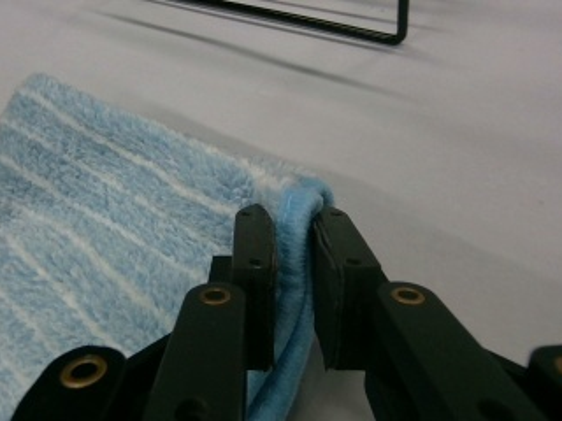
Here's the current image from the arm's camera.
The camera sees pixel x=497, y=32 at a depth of 159 mm.
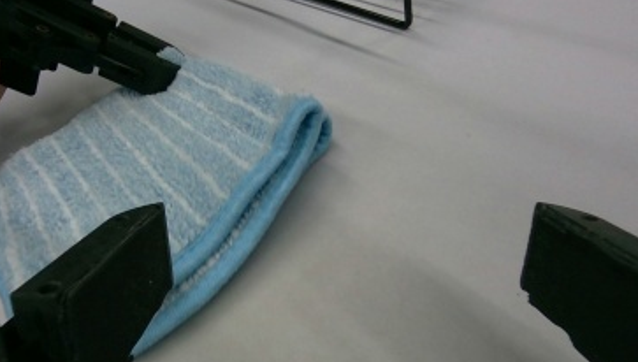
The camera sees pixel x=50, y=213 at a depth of 174 mm.
